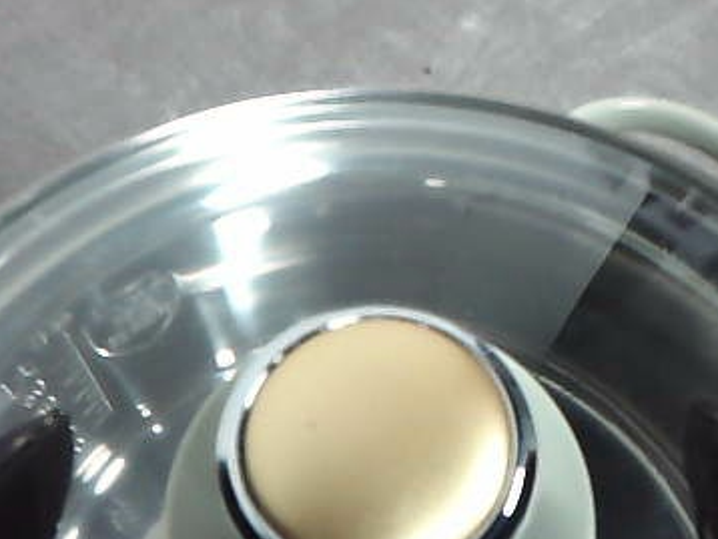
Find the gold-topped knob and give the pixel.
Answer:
(376, 461)

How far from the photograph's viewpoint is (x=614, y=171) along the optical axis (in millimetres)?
231

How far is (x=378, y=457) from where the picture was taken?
13.0 centimetres

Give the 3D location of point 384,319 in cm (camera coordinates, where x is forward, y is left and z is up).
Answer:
(14.4, -0.4, -0.8)

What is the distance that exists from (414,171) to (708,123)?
8.7 centimetres

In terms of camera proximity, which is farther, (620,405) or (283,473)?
(620,405)

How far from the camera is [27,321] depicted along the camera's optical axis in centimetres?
22.0

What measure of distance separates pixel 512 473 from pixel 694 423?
0.028 meters

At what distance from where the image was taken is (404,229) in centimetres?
24.6

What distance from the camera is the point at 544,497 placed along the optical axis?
146 mm

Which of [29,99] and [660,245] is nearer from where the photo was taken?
[660,245]

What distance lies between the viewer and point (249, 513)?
12.8cm

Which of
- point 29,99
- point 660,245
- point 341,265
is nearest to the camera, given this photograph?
point 660,245

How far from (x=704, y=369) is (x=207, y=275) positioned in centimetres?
13.1

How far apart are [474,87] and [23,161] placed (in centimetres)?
21.0

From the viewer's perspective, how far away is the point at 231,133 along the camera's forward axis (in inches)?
9.26

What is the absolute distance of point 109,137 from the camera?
42.0 cm

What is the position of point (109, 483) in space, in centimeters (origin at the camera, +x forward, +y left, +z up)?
(25.2, 6.8, -5.9)
